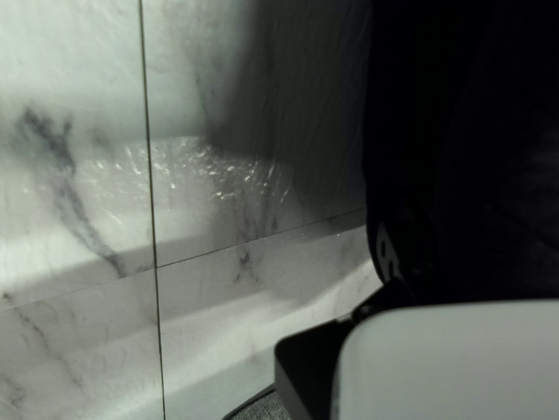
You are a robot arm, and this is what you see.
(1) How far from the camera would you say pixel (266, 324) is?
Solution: 0.231 m.
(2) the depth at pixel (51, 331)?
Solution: I'd say 0.153 m.
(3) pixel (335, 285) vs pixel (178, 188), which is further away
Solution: Farther: pixel (335, 285)
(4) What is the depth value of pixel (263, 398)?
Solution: Approximately 0.270 m.
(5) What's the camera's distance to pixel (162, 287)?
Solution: Somewhere near 0.171 m.
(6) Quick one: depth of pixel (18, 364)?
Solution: It's about 0.153 m away.
